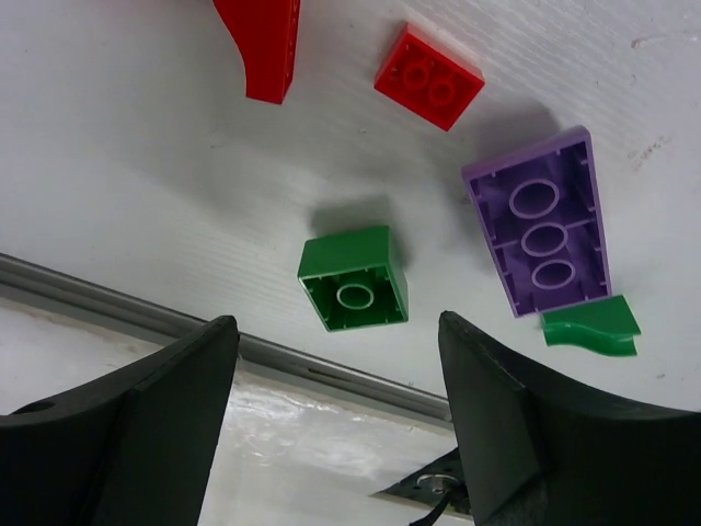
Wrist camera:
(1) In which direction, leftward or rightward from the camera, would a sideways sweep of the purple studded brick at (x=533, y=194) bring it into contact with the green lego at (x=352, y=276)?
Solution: leftward
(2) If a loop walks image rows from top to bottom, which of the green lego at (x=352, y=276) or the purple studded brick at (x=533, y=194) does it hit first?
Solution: the purple studded brick
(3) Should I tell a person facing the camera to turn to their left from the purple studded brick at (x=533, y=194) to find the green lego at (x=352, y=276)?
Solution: no
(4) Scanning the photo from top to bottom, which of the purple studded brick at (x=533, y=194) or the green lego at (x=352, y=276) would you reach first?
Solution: the purple studded brick
